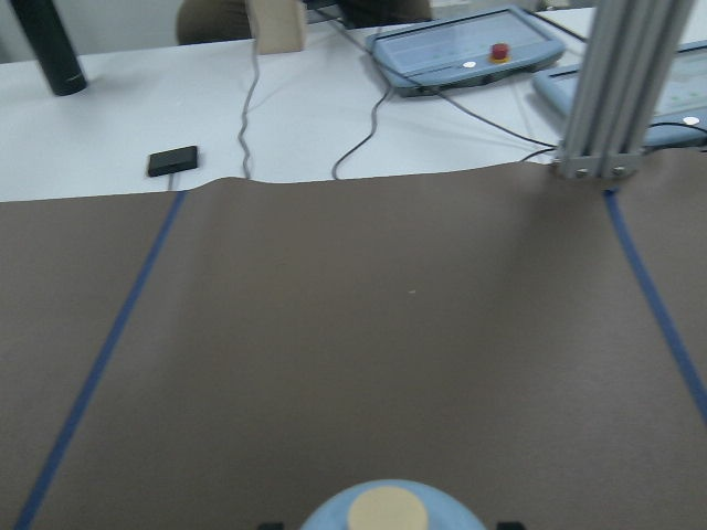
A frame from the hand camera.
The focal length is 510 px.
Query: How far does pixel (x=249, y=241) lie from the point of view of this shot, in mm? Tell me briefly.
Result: Pixel (x=249, y=241) appears at a camera distance of 447 millimetres.
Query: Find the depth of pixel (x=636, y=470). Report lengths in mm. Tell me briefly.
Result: Pixel (x=636, y=470) has a depth from the camera of 274 millimetres.
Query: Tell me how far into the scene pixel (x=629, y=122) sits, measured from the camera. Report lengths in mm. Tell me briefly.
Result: Pixel (x=629, y=122) has a depth from the camera of 419 millimetres.
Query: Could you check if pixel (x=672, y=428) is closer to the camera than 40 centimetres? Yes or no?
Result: Yes.
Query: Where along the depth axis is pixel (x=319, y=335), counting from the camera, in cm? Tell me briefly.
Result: Pixel (x=319, y=335) sits 36.4 centimetres from the camera.
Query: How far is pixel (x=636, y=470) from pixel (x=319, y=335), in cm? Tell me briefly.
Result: Taking depth into account, pixel (x=636, y=470) and pixel (x=319, y=335) are 20.7 centimetres apart.
